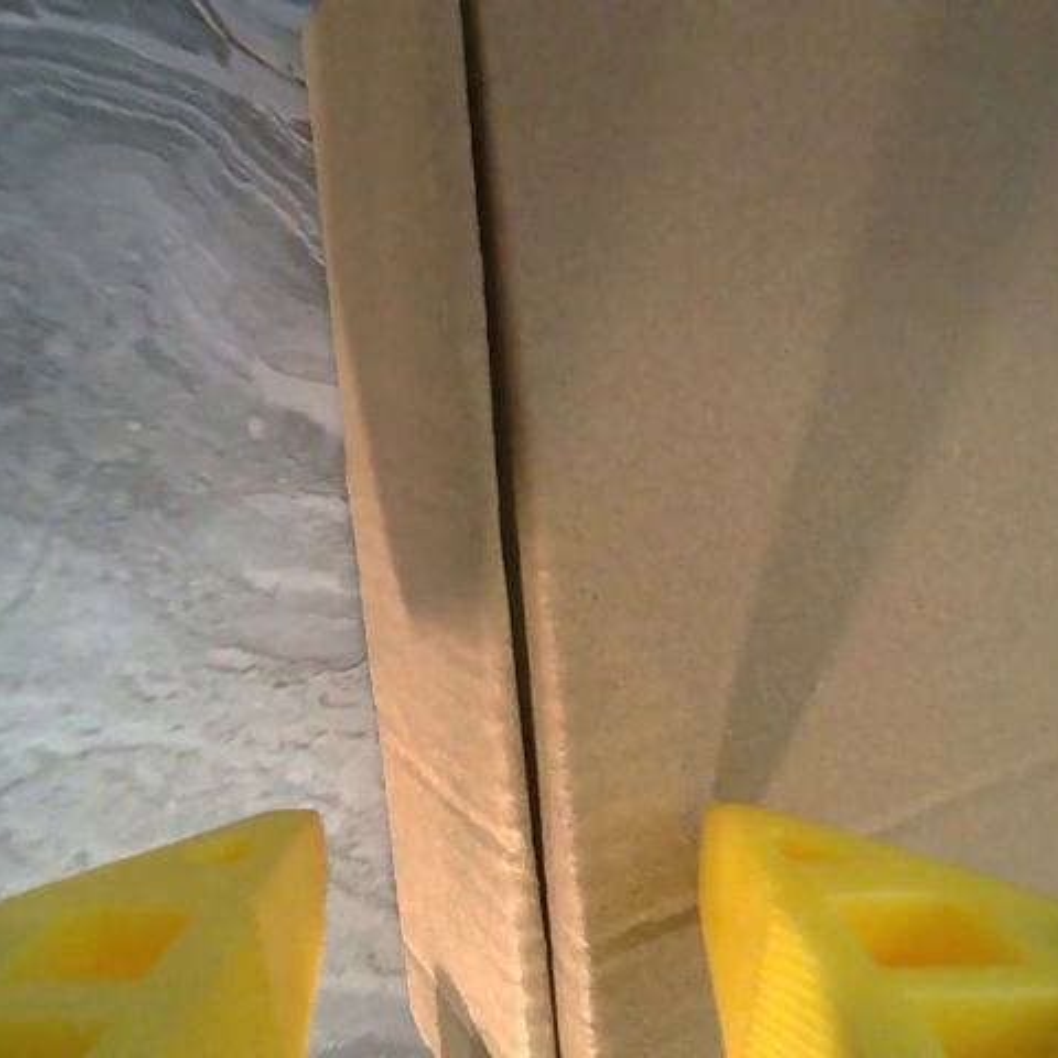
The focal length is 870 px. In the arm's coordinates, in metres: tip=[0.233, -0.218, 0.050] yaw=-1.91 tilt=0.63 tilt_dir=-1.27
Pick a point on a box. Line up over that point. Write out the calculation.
Box: at (761, 325)
Going straight down, the gripper lands at: (507, 855)
Gap right in the image ≈ 0.027 m
Gap up in the image ≈ 0.057 m
Image right, in the arm's axes = (cos(yaw), sin(yaw)) = (cos(-1.91), sin(-1.91)) = (-0.333, -0.943)
Image up, in the arm's axes = (-sin(yaw), cos(yaw)) = (0.943, -0.333)
Move = gap right * image right + gap up * image up = 0.027 * (-0.333, -0.943) + 0.057 * (0.943, -0.333) = (0.045, -0.044) m
Target = tip + move = (0.233, -0.218) + (0.045, -0.044) = (0.278, -0.262) m
Distance to move = sqrt(0.045^2 + (-0.044)^2) = 0.063 m
Lined up before moving (within 0.02 m)? 0.063 >= 0.02, so no
